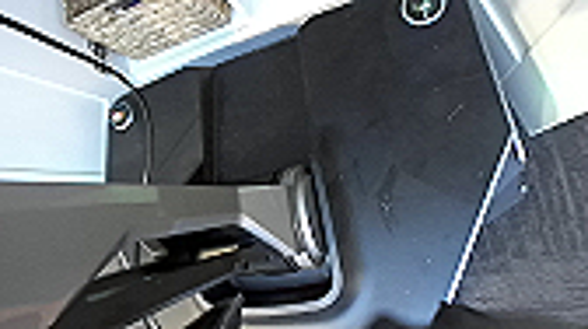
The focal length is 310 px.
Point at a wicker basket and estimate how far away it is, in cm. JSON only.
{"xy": [138, 26], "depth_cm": 67.7}
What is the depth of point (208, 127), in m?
0.523
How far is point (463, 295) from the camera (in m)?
0.586
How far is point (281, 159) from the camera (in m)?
0.468
